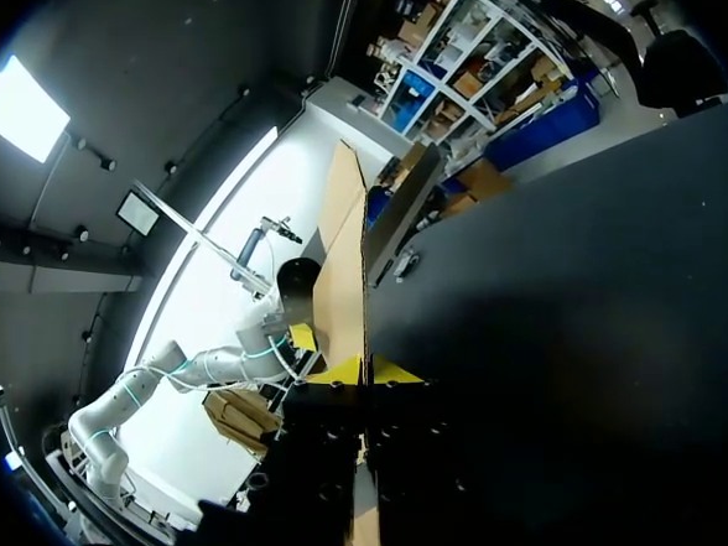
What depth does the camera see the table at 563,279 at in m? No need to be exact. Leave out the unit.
0.2
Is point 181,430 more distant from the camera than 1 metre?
Yes.
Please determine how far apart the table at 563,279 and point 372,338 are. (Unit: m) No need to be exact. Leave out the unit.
0.5
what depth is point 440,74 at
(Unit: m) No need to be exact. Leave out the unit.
2.0
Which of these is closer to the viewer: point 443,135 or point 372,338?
point 372,338
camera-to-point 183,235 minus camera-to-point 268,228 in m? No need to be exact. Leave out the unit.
1.0
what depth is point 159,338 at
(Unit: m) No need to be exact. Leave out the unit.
2.8
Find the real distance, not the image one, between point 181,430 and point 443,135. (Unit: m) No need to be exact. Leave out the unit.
5.3
